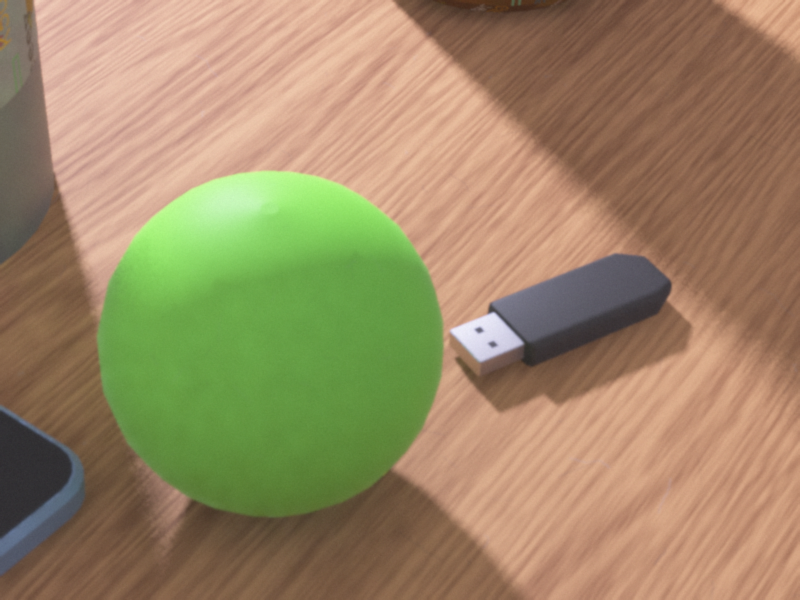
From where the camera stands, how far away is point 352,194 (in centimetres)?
34.0

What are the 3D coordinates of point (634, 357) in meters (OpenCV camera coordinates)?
(0.052, 0.013, 0.397)

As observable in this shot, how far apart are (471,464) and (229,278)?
8.0 cm

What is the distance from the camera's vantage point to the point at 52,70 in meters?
0.472

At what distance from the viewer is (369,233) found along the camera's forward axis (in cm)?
32.9

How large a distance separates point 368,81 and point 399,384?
0.542 ft

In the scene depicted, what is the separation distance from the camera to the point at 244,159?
44.6 cm

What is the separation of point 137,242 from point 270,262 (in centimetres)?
3.2

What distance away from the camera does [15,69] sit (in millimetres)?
392

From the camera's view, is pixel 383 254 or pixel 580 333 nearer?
pixel 383 254

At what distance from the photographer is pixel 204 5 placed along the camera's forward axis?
499 millimetres

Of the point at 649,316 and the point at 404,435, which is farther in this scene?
the point at 649,316

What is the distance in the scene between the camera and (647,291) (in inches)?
15.83

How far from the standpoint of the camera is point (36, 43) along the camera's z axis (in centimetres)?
40.6

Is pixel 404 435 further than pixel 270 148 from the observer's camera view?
No

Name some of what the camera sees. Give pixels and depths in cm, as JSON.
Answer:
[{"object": "ball", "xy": [271, 344], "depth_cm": 31.3}]

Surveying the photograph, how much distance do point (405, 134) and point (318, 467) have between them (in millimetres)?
152

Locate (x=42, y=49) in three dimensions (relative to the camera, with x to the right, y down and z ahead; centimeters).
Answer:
(-9.6, -6.7, 48.0)
